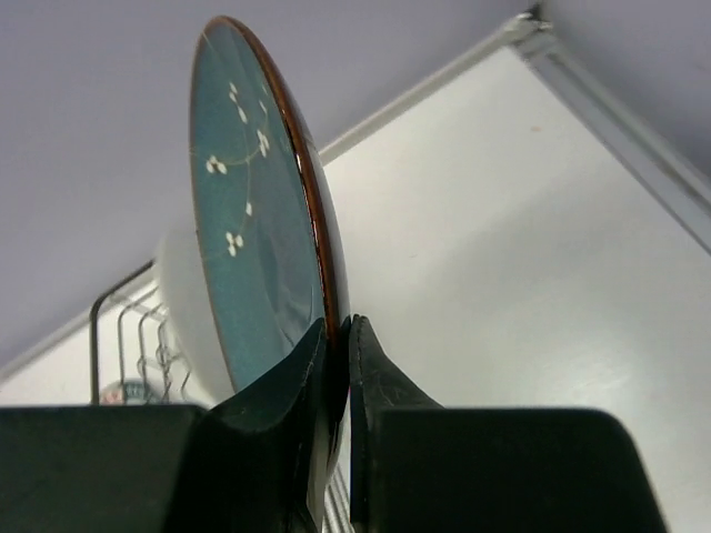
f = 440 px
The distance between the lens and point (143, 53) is 0.467 meters.
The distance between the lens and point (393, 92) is 0.620 meters.
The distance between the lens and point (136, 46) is 0.459 meters.
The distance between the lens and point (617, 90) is 0.497 meters.
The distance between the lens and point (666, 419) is 0.357 meters.
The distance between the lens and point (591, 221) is 0.442 meters.
